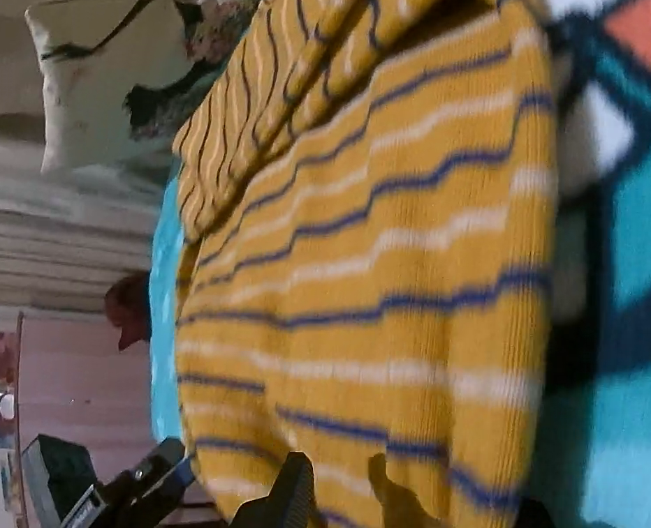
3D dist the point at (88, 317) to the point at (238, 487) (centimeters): 166.0
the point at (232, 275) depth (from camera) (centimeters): 27.3
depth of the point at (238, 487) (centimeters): 17.5
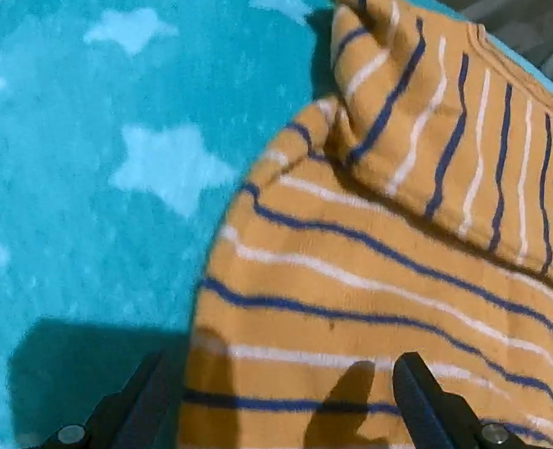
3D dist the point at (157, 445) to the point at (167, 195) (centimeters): 10.7
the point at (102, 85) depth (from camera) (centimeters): 18.4
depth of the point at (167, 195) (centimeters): 16.5
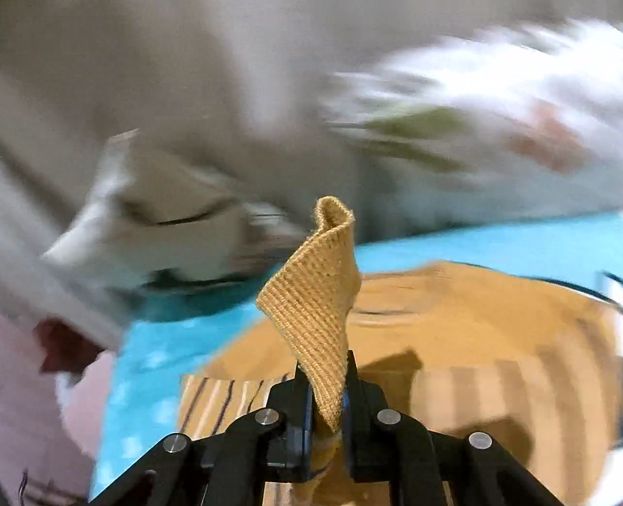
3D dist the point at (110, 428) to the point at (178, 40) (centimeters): 56.7
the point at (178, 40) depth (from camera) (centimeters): 19.6
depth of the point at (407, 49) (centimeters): 18.4
